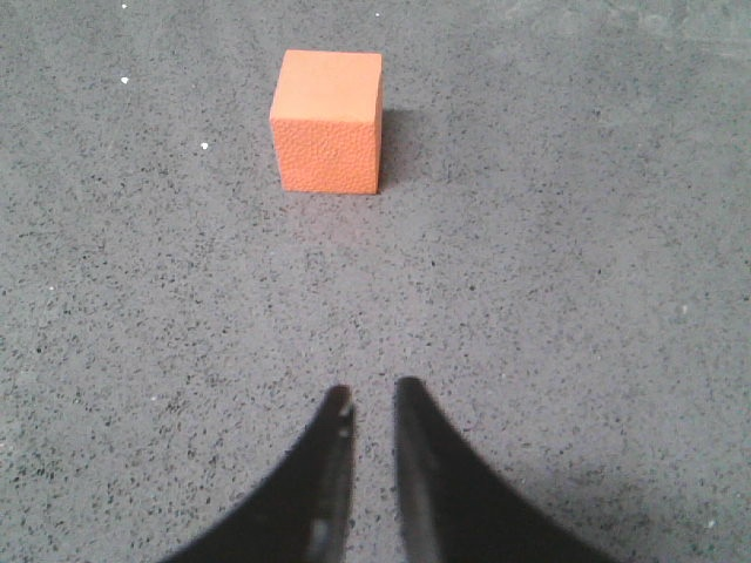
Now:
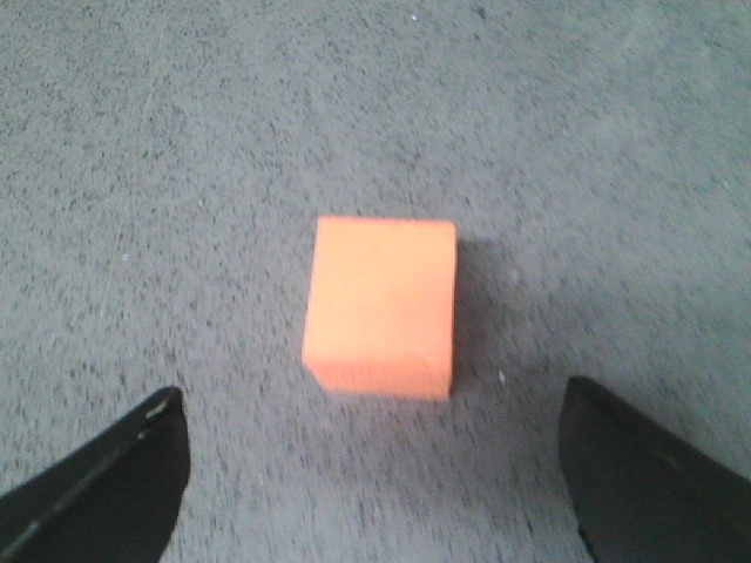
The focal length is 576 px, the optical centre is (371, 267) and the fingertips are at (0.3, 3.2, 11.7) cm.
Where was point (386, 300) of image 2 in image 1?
[331, 89]
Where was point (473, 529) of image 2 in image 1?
[391, 265]
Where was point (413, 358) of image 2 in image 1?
[349, 117]
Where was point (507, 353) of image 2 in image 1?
[422, 171]
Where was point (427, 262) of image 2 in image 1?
[360, 71]
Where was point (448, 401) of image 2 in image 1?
[377, 196]
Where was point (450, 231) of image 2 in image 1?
[377, 58]
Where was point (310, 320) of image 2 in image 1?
[276, 99]
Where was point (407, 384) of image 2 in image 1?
[345, 163]
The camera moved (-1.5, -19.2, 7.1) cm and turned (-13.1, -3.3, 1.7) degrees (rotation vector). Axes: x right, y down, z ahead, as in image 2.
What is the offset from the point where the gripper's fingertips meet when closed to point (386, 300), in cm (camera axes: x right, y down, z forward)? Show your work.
Match in image 1: (331, 89)
Lens distortion: small
Corrected for the turn = (331, 89) rotated by (13.1, 3.3, -1.7) degrees = (354, -68)
Parallax in y = -68 - 300 = -368 px
Pixels from centre = -68 - 267 = -335 px
Depth = (focal length * move down - pixels from centre * move ahead) / parallax = (576 * (-19.2) - (-335) * 7.1) / (-368) = (-11059.2 - (-2378.5)) / (-368) = -8680.7 / (-368) = 23.6 cm
Right of the camera = (x - centre x) * depth / focal length = (386 - 371) * 23.6 / 576 = 0.6 cm
Down from the camera = (y - centre y) * depth / focal length = (300 - 267) * 23.6 / 576 = 1.4 cm
Offset = (right, down, depth) - fingertips = (0.6, 1.4, 23.6) - (0.3, 3.2, 11.7) = (0.3, -1.8, 11.9) cm
If I closed now, would that point be between the fingertips? no
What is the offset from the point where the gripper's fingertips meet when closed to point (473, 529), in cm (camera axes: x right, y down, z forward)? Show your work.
Match in image 1: (391, 265)
Lens distortion: small
Corrected for the turn = (391, 265) rotated by (13.1, 3.3, -1.7) degrees = (423, 129)
Parallax in y = 129 - 529 = -400 px
Pixels from centre = 129 - 267 = -138 px
Depth = (focal length * move down - pixels from centre * move ahead) / parallax = (576 * (-19.2) - (-138) * 7.1) / (-400) = (-11059.2 - (-979.8)) / (-400) = -10079.4 / (-400) = 25.2 cm
Right of the camera ~ 4.4 cm
Down from the camera ~ 11.3 cm
Offset = (right, down, depth) - fingertips = (4.4, 11.3, 25.2) - (0.3, 3.2, 11.7) = (4.1, 8.1, 13.5) cm
If I closed now, would that point be between the fingertips? no
